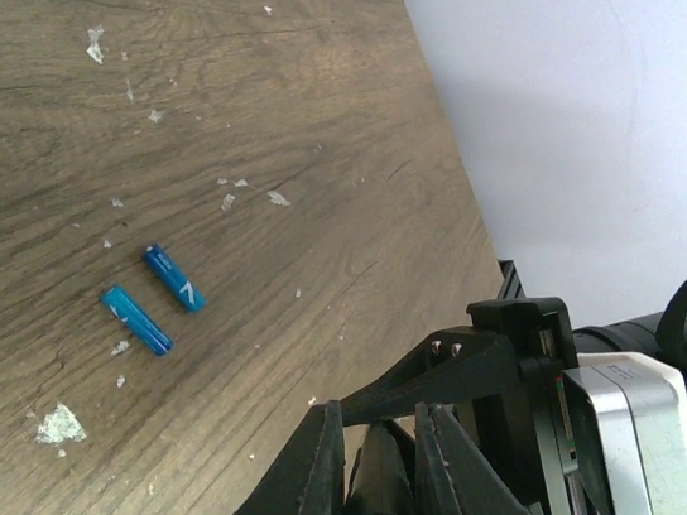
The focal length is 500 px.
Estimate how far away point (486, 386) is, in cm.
19.4
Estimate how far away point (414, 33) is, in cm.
67.7
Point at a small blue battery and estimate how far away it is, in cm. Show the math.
Location: (115, 299)
Endpoints: (108, 291), (167, 350)
Span in the image = √((167 − 108)² + (350 − 291)²) = 83 px
True span ≈ 4.2 cm
Depth = focal length × true span ÷ span in the image = 500 × 4.2 ÷ 83 = 25.3 cm
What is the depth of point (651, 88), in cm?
63.4
